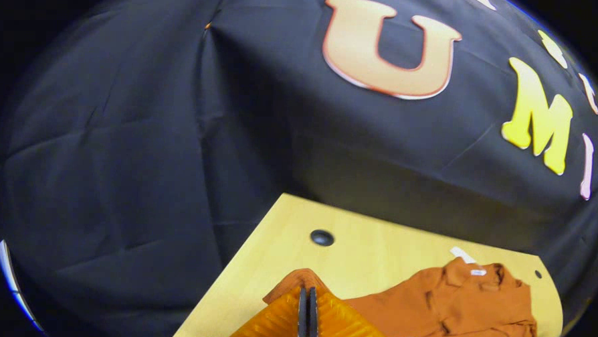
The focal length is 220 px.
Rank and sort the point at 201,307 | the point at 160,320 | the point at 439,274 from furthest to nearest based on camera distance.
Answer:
1. the point at 160,320
2. the point at 439,274
3. the point at 201,307

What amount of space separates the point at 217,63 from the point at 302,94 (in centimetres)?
21.1

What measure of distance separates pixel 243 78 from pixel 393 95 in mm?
310

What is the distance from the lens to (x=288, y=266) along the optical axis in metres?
0.322

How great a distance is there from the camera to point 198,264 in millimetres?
522

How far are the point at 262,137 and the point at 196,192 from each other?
0.737 ft

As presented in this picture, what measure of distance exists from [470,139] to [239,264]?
53.8cm

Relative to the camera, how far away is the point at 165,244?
447mm

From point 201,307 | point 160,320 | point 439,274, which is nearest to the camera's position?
point 201,307

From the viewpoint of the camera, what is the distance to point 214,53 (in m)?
0.392

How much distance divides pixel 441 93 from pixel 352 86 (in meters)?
0.187

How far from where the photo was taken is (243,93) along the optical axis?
0.439 meters

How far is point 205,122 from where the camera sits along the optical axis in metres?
0.455

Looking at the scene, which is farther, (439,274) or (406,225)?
(406,225)

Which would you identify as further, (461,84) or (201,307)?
(461,84)

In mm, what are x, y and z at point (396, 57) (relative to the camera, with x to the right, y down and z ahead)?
(184, -261, 344)

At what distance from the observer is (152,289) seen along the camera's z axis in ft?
1.303

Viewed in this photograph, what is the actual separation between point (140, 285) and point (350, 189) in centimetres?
63.6

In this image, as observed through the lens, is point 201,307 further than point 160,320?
No

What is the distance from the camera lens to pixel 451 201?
0.419 metres

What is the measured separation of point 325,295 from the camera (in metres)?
0.106

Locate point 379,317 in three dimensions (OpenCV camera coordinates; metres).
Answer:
(0.114, 0.237, 0.217)

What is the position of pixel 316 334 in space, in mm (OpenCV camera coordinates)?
(6, 82, 67)
